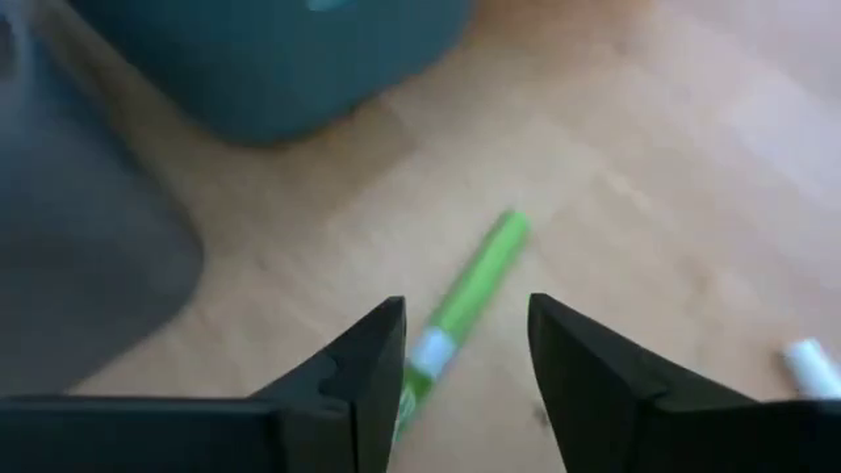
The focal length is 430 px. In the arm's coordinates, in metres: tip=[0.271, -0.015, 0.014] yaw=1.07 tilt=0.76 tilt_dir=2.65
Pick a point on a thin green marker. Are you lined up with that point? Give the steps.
Thin green marker: pixel (460, 313)
Where the gripper would land, going straight down: (456, 332)
Error right in the picture ≈ 0.001 m
Error up in the picture ≈ 0.006 m
Picture right, in the arm's axes = (cos(yaw), sin(yaw)) = (cos(1.07), sin(1.07)) = (0.480, 0.877)
Picture up, in the arm's axes = (-sin(yaw), cos(yaw)) = (-0.877, 0.480)
Move = error right × picture right + error up × picture up = 0.001 × (0.480, 0.877) + 0.006 × (-0.877, 0.480) = (-0.005, 0.004) m
New position = tip + move = (0.271, -0.015) + (-0.005, 0.004) = (0.266, -0.011) m
Distance to move = √((-0.005)² + 0.004²) = 0.006 m
Lined up (within 0.02 m)? 0.006 < 0.02, so yes
